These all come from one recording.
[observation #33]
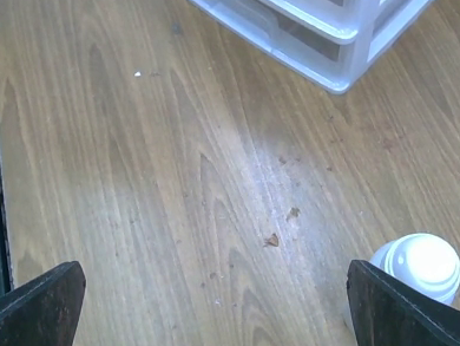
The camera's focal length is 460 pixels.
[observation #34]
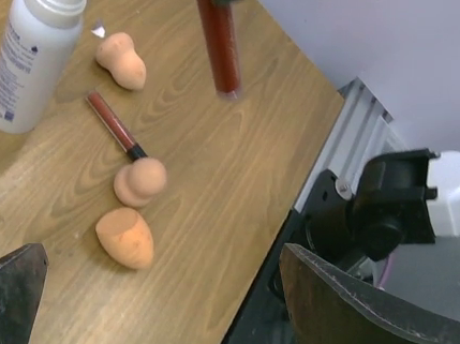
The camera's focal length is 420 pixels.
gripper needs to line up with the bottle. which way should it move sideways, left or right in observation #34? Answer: left
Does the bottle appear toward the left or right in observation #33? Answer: right
